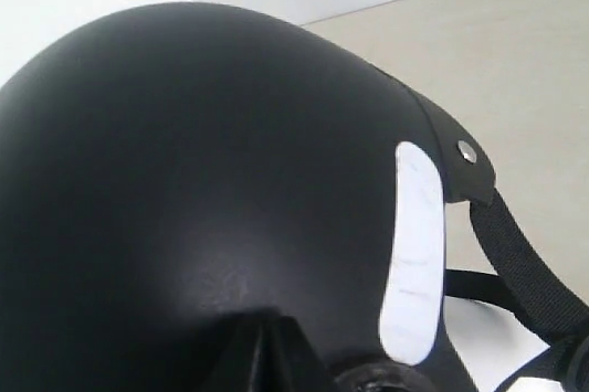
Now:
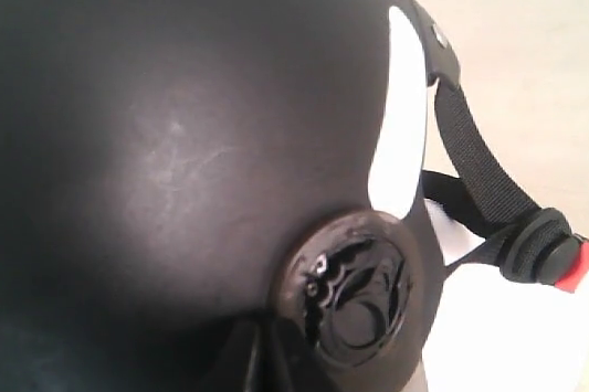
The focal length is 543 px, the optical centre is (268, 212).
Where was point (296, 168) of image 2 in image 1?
hidden
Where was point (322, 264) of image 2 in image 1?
out of view
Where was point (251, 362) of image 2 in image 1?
on the gripper
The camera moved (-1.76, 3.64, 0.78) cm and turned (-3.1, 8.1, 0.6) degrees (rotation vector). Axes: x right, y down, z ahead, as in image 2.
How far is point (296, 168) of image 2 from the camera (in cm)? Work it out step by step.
In image 1: hidden, so can't triangulate
Estimated depth ≈ 12.0 cm
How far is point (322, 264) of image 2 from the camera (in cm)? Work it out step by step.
In image 1: out of view, so can't triangulate
Estimated depth ≈ 12.1 cm
